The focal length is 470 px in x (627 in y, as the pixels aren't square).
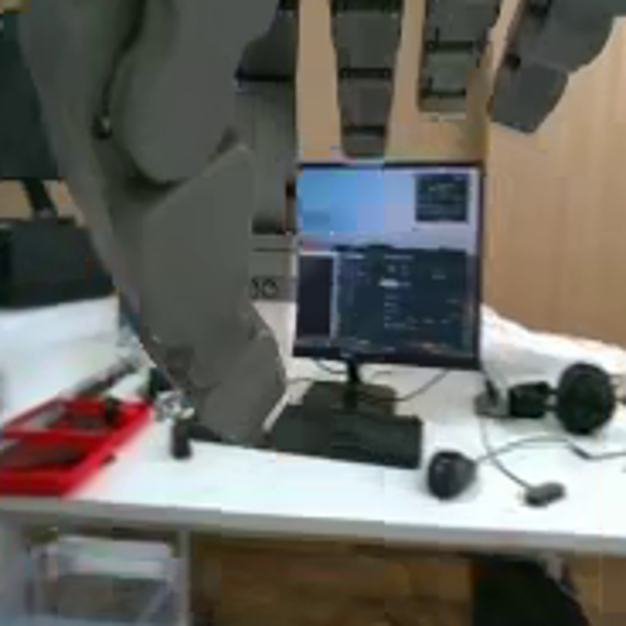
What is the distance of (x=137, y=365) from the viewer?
3.757 feet

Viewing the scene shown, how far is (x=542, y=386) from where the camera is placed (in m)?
1.00

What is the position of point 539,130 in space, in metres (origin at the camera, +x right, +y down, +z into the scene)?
(1.168, -0.708, 2.314)

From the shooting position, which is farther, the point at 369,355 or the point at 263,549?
the point at 263,549

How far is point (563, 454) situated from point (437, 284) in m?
0.33

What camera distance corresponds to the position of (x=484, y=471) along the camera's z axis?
755 mm

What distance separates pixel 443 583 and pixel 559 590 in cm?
95.4

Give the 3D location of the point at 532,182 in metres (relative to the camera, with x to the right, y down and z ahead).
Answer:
(1.136, -0.511, 2.334)

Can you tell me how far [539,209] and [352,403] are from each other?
1821 millimetres

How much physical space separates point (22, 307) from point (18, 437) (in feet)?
1.11

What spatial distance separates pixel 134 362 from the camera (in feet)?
3.72

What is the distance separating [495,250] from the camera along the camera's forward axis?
2.37 meters

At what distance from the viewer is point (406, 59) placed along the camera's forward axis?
260.4 cm

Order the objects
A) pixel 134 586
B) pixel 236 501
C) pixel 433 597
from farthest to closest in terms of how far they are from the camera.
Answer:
1. pixel 433 597
2. pixel 236 501
3. pixel 134 586

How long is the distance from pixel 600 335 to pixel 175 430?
2381mm

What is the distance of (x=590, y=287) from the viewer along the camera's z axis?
2.38 m

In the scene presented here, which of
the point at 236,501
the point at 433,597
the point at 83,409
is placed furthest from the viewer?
the point at 433,597

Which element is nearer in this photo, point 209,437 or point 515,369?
point 209,437

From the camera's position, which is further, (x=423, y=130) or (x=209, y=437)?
(x=423, y=130)

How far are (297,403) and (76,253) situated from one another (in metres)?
0.64

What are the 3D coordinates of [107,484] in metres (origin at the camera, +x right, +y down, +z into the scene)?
(-0.305, 0.192, 0.713)

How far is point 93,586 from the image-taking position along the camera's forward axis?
13.41 inches

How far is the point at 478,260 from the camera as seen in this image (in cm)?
93.9
